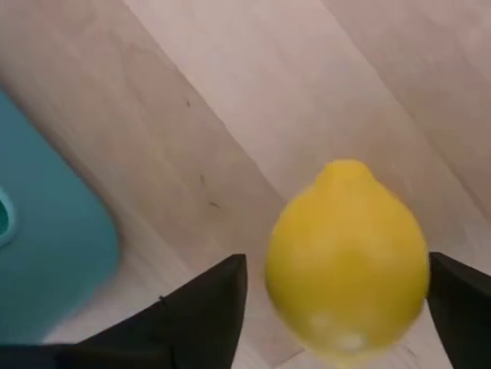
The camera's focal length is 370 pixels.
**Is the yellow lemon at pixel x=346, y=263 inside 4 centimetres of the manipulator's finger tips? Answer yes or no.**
Yes.

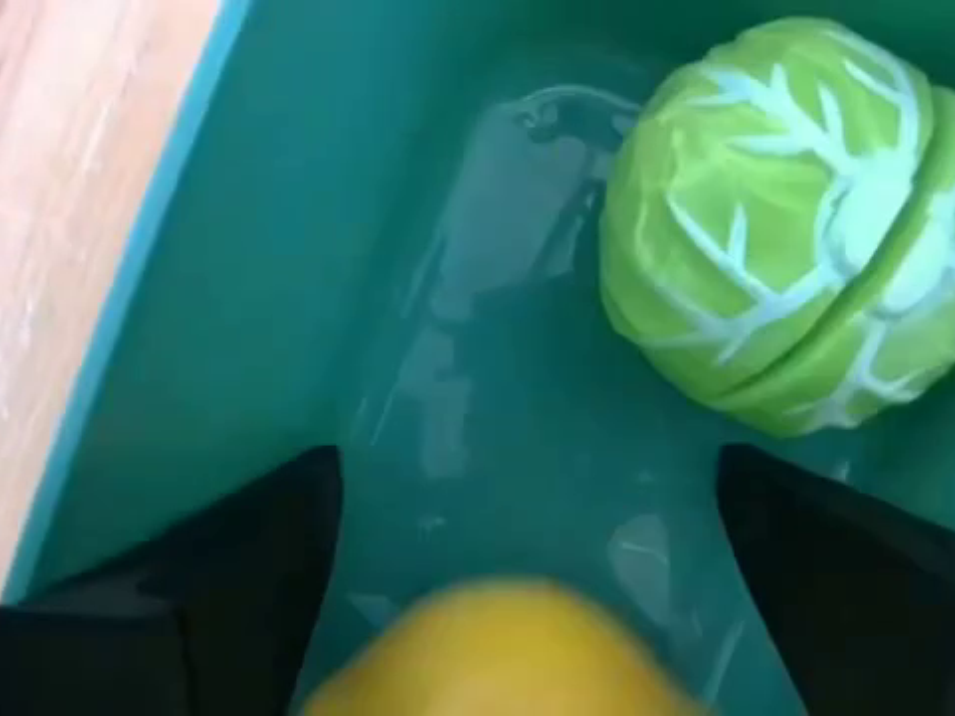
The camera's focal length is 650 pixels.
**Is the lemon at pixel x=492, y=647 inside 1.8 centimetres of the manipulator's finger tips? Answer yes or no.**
No.

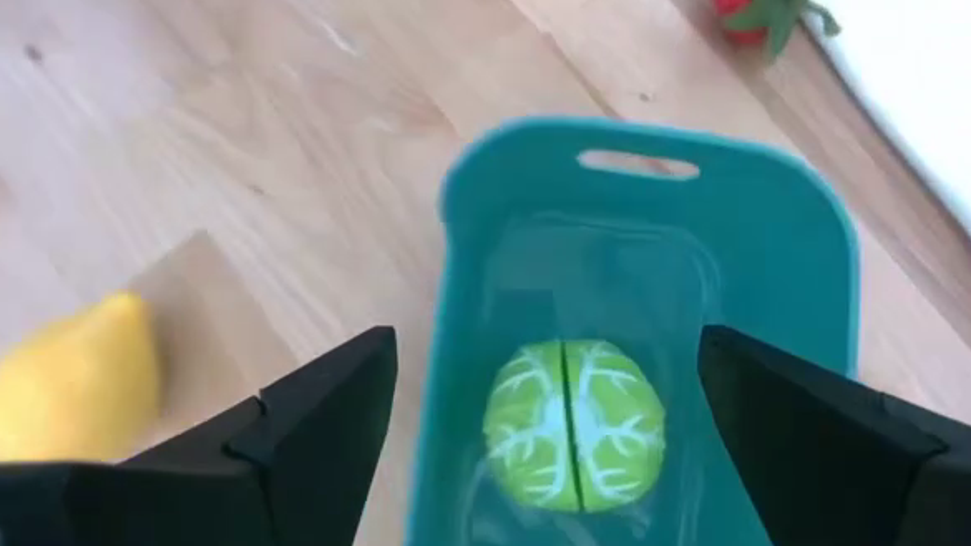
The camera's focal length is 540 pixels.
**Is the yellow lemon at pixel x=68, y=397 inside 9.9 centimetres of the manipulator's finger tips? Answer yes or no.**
No.

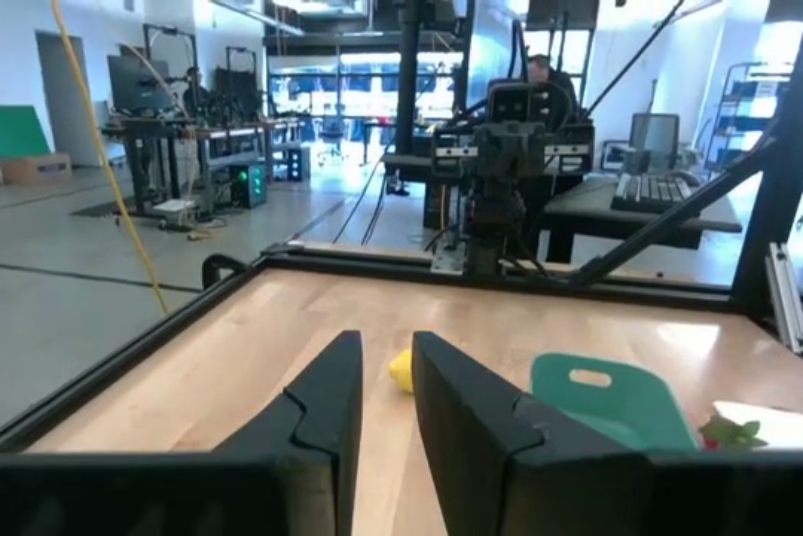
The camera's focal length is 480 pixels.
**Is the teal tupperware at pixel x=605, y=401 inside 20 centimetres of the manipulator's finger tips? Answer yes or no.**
No.

